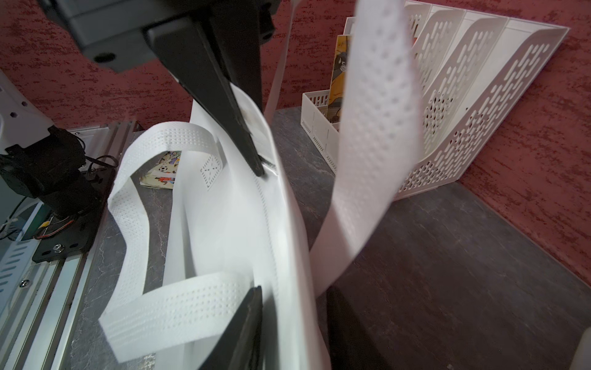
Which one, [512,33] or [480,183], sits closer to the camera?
[512,33]

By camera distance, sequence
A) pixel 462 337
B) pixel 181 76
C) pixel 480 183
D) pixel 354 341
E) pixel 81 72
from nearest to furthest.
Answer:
1. pixel 354 341
2. pixel 181 76
3. pixel 462 337
4. pixel 480 183
5. pixel 81 72

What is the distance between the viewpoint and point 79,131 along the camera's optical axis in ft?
1.85

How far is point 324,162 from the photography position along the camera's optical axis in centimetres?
50.3

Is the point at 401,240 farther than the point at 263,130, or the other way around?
the point at 401,240

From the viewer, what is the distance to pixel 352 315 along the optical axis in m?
0.08

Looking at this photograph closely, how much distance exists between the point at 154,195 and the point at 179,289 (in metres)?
0.39

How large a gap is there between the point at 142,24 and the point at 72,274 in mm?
403

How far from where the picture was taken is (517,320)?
284 mm

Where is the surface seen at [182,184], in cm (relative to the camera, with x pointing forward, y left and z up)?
(19.3, 10.1, -0.3)

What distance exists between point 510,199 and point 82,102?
102.4 centimetres

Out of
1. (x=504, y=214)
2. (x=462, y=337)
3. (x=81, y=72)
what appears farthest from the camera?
(x=81, y=72)

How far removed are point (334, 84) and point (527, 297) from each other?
0.46 m

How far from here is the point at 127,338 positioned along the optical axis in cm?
10.8

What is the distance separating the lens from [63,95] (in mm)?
523

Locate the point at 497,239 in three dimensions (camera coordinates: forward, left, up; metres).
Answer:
(0.370, -0.369, -0.097)

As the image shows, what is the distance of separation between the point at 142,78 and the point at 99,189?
30.8cm

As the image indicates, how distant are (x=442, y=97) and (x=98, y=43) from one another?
493mm

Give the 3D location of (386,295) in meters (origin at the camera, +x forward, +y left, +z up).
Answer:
(0.301, -0.138, -0.154)

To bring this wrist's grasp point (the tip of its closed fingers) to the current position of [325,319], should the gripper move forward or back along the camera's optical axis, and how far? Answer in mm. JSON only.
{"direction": "forward", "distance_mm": 183}

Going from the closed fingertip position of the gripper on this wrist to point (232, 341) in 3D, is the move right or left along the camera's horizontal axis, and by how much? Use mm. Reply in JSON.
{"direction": "left", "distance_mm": 19}

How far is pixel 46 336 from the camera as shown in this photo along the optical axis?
0.852ft

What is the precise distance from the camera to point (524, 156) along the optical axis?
38.0 cm

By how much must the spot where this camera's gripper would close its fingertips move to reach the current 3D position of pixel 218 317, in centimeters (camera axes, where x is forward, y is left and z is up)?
(0.1, 3.5, -0.8)

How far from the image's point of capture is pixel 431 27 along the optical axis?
1.274 feet

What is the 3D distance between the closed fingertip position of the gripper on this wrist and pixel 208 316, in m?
0.04
